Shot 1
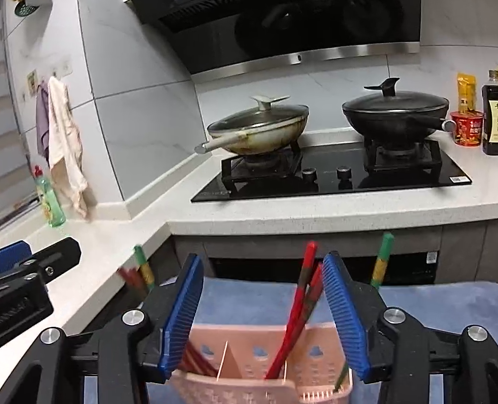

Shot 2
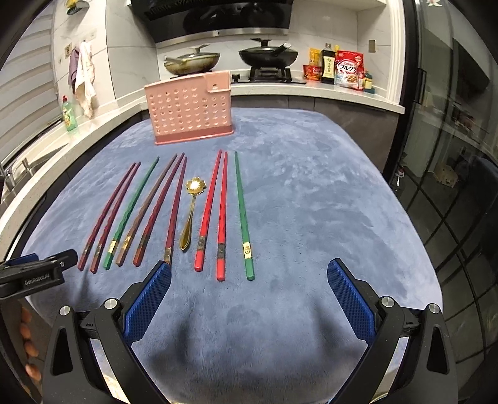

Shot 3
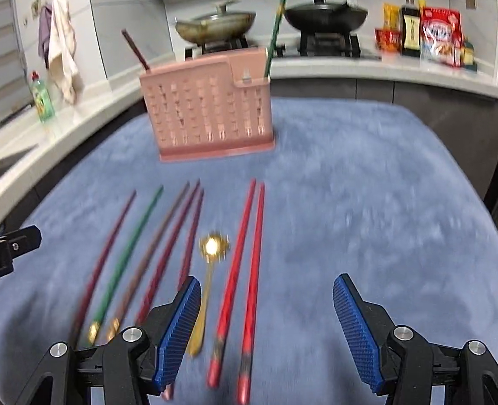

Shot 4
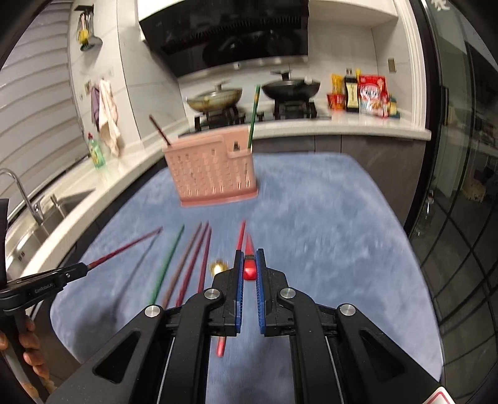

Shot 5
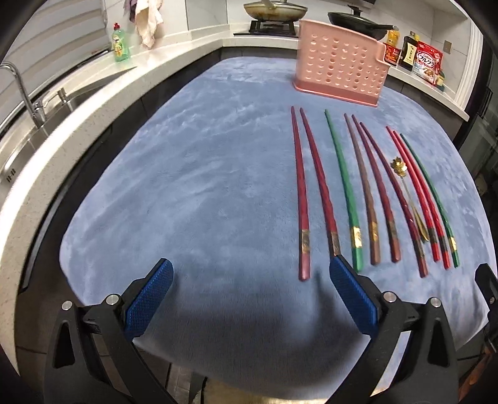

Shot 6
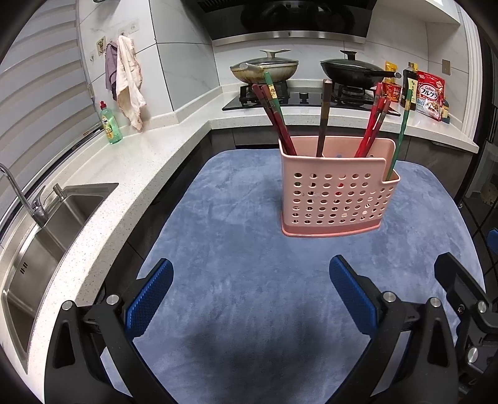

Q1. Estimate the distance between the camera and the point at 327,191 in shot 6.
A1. 23.5 cm

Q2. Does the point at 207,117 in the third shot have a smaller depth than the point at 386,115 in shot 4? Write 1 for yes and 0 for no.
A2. 1

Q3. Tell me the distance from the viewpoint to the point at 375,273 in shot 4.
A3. 22.3 cm

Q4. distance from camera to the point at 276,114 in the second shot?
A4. 52.6 cm

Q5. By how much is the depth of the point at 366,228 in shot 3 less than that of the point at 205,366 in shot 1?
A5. 4.7 cm

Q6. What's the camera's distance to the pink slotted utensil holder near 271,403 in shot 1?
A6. 22.5 cm

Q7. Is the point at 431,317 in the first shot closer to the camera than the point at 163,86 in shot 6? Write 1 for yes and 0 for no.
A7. 1

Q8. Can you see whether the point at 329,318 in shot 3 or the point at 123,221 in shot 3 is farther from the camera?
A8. The point at 123,221 in shot 3

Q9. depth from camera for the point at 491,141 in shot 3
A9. 66.3 cm

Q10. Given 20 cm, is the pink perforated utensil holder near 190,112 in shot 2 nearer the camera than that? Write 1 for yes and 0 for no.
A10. 0

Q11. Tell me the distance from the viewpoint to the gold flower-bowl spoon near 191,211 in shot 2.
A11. 23.3 cm

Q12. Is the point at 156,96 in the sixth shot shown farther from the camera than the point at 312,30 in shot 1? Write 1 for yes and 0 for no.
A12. 0

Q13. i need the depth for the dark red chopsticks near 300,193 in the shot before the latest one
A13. 16.9 cm

